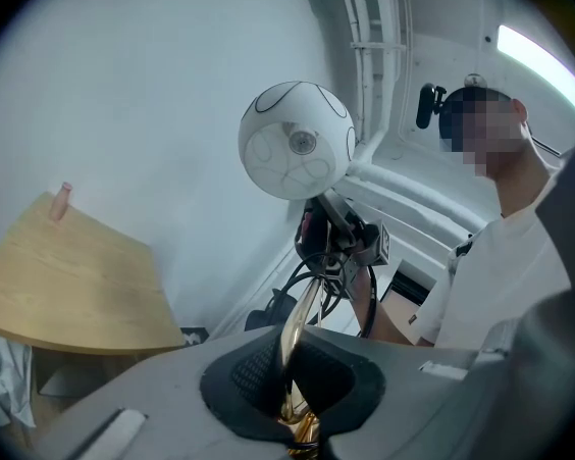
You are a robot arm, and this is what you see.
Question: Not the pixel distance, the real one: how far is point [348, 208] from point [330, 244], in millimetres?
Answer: 69

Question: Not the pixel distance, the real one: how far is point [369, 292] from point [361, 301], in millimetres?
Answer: 22

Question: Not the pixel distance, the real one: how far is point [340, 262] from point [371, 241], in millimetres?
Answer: 64

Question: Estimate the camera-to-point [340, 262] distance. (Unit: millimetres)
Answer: 222

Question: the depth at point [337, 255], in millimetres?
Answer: 230

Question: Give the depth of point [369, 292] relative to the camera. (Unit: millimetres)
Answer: 239

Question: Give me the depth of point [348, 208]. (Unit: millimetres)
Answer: 230

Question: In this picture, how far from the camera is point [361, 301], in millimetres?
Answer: 234

